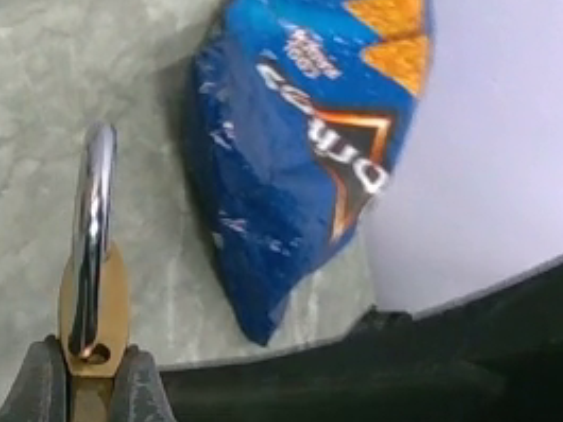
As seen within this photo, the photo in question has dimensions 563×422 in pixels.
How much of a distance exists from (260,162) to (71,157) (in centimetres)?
10.7

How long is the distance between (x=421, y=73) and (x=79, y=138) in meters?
0.263

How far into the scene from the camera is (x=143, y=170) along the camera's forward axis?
41.0 centimetres

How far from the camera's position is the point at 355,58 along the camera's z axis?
0.531m

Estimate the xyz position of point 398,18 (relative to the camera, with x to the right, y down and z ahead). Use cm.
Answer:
(7.1, -12.0, 54.9)

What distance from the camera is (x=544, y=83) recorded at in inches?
24.47

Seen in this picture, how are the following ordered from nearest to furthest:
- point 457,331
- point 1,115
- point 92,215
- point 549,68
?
point 92,215 < point 457,331 < point 1,115 < point 549,68

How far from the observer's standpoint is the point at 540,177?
64.0 cm

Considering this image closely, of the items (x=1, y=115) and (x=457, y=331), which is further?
(x=1, y=115)

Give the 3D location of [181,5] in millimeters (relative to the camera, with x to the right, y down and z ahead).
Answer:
(-54, -111, 454)

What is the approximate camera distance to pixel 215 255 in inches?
18.20

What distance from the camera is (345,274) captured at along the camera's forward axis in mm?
627

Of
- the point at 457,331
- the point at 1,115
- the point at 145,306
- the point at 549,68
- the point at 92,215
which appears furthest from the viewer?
the point at 549,68

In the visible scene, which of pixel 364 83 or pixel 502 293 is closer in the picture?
pixel 502 293

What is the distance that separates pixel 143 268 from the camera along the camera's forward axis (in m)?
0.402

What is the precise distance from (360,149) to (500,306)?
1.124 ft

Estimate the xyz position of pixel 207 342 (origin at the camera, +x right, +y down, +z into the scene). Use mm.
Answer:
(-40, 71, 448)

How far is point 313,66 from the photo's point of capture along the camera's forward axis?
0.518m

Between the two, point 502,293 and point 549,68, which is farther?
point 549,68

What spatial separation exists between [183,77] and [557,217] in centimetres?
32.5

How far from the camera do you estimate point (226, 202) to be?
0.431 meters

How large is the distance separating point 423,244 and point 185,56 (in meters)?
0.307

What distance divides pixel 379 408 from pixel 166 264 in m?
0.265
